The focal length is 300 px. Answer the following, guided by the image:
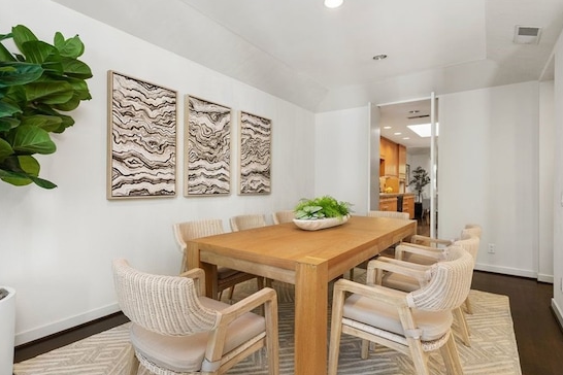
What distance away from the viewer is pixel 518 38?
2.94m

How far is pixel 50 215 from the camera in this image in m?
2.16

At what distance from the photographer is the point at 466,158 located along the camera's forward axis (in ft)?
14.0

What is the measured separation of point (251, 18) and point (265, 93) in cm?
150

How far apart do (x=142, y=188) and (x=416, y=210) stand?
8.67 m

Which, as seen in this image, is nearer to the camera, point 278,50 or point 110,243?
point 110,243

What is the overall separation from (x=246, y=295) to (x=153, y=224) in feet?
3.92

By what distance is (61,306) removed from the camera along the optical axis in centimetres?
222

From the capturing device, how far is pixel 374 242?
2.05 meters

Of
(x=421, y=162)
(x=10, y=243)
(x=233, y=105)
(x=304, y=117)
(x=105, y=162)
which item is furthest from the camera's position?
(x=421, y=162)

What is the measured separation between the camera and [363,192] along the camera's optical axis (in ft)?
16.3

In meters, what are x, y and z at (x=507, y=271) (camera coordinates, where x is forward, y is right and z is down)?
(3.98, 2.92, 1.09)

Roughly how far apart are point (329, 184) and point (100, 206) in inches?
145

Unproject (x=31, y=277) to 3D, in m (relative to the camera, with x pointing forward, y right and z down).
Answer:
(2.06, -1.76, 0.63)

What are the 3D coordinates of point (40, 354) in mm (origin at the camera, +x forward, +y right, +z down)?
(1934, -1588, 1103)

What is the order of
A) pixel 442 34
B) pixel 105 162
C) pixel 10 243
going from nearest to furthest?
pixel 10 243
pixel 105 162
pixel 442 34

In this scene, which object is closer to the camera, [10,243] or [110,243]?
[10,243]

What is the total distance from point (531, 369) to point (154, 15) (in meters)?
3.76

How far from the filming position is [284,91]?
438cm

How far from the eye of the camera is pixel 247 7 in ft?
8.52

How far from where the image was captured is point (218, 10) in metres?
2.64

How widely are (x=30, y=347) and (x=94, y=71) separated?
2083 millimetres

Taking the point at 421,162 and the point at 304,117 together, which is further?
the point at 421,162
